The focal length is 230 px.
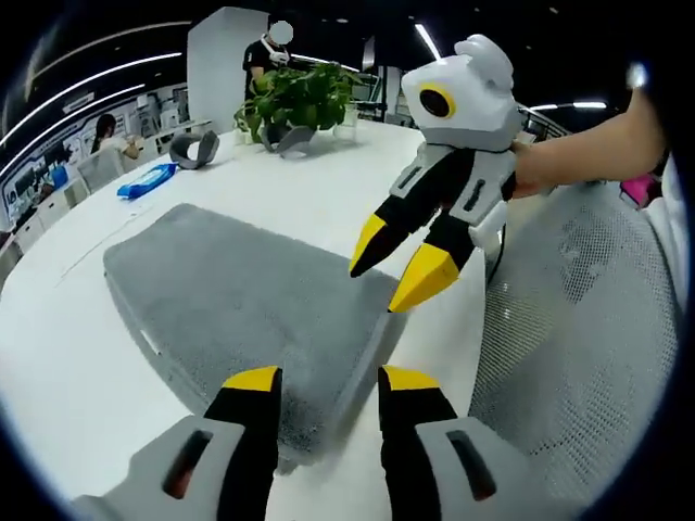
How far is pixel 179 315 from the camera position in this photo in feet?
0.576

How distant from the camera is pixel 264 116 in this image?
0.550m

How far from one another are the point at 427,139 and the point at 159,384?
0.298 m

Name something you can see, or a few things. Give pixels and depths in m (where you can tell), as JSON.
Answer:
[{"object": "white counter", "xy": [65, 369]}, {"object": "grey towel", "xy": [235, 300], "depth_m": 0.198}]

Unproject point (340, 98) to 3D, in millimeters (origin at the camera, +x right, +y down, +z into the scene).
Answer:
(7, -512, 577)

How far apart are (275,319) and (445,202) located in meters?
0.170

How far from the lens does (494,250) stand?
277 millimetres

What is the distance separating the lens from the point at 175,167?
0.492m

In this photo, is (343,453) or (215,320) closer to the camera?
(343,453)

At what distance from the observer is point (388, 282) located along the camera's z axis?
0.744ft

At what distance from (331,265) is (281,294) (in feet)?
0.206

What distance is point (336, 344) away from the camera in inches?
6.79

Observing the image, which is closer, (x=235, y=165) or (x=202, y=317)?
(x=202, y=317)

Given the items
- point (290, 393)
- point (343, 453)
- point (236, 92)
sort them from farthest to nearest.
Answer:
point (236, 92)
point (290, 393)
point (343, 453)

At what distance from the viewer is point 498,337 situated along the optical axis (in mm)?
172

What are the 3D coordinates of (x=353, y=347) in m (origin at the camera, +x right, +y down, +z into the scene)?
(0.012, 0.065, 0.172)

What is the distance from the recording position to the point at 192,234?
0.273 m

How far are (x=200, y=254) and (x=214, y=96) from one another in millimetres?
3307
